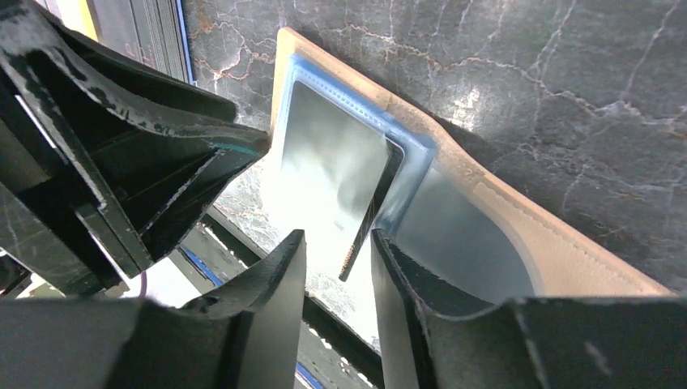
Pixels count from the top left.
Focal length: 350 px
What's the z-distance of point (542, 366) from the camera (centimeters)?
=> Approximately 3.1 centimeters
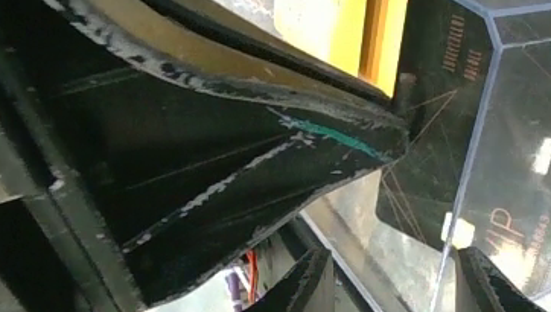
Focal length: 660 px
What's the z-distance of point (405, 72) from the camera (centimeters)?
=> Approximately 22.0 centimeters
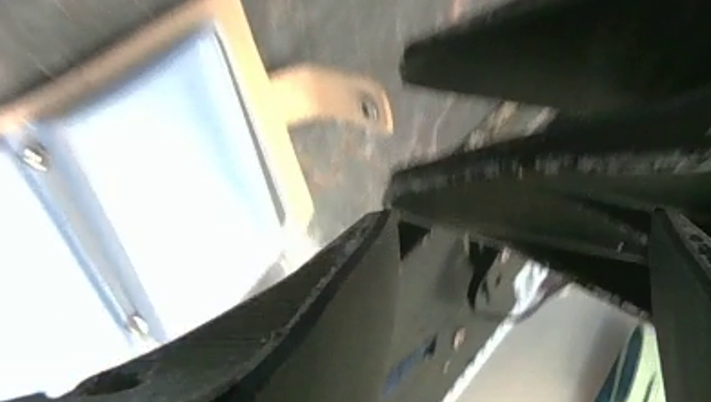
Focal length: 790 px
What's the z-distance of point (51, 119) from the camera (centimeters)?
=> Approximately 24.5 centimeters
